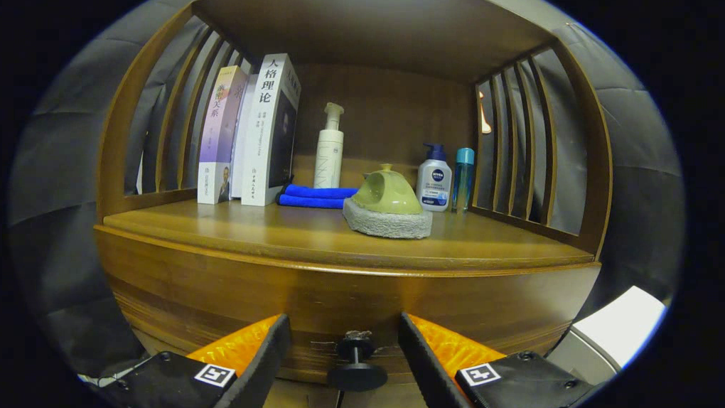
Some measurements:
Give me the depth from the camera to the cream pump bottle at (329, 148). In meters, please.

about 0.372 m

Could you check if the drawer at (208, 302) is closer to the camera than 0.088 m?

no

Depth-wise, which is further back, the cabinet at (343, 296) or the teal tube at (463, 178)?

the teal tube

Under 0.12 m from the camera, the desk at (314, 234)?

no

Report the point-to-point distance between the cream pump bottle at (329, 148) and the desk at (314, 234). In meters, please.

about 0.239 m

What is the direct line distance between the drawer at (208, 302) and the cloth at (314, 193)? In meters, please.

about 0.219 m

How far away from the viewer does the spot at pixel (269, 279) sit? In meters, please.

about 0.126 m

